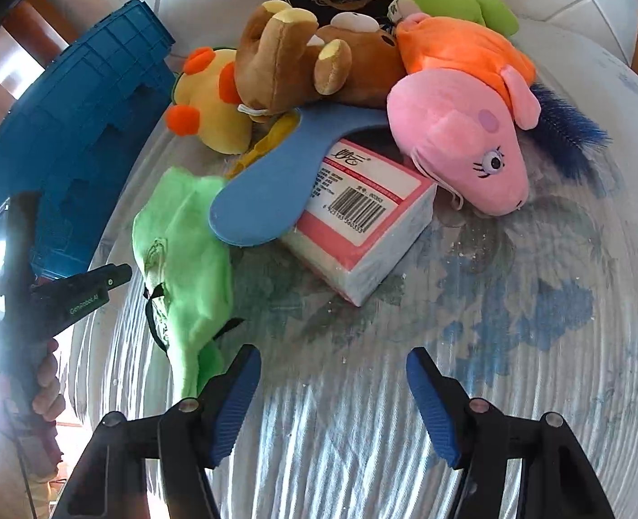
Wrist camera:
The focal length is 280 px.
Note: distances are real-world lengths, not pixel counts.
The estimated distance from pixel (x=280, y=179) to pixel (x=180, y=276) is nine centimetres.
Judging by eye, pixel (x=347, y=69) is seventeen centimetres from the camera.
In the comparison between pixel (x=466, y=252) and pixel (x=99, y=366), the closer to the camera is pixel (x=466, y=252).
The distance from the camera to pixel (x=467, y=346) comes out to sixteen centimetres.
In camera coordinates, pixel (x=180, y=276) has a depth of eighteen centimetres.
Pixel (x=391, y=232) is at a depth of sixteen centimetres.
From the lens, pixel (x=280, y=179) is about eighteen centimetres away.
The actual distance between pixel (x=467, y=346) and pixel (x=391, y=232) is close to nine centimetres.
